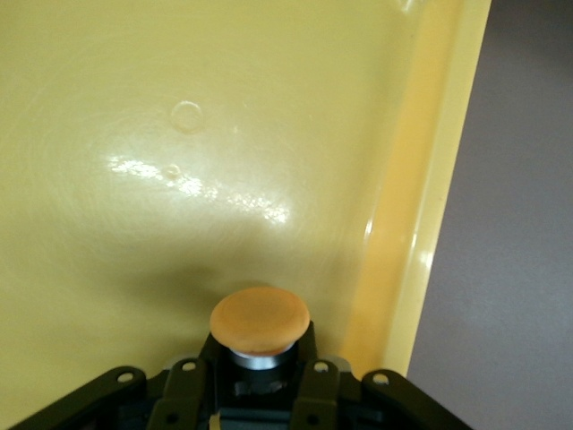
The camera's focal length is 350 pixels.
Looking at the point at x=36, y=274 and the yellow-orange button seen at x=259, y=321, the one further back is the point at x=36, y=274.
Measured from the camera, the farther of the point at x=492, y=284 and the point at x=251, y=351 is the point at x=492, y=284.
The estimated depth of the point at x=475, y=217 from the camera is 21 centimeters.
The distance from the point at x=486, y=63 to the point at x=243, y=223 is 18 centimeters.
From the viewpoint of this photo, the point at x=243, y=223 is 18 centimeters away.
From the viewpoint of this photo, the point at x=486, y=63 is 21 centimeters away.
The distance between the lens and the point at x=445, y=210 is 20 centimeters.
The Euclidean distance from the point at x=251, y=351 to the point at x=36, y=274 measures 11 centimeters.
